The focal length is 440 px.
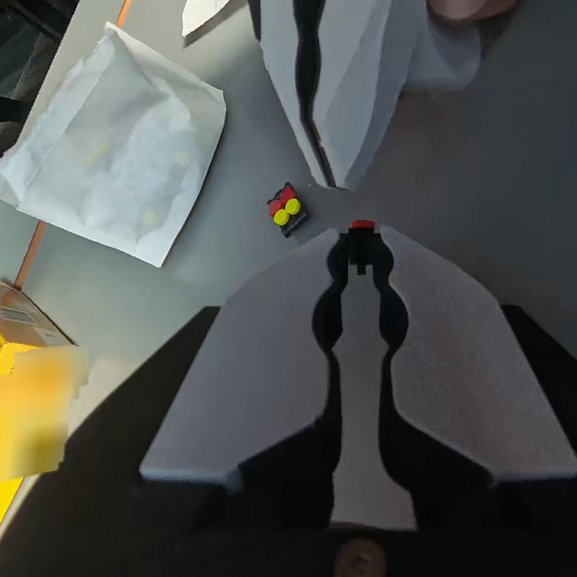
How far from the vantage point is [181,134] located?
27.6 centimetres

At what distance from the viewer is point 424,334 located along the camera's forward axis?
85 mm

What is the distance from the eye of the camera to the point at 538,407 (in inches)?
2.66

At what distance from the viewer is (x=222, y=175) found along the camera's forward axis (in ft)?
0.95

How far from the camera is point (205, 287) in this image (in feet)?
0.85

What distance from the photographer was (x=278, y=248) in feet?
0.76

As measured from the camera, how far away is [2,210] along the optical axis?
54.1 centimetres

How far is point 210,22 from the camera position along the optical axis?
38.0 centimetres

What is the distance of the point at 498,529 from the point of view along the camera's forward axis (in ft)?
0.18
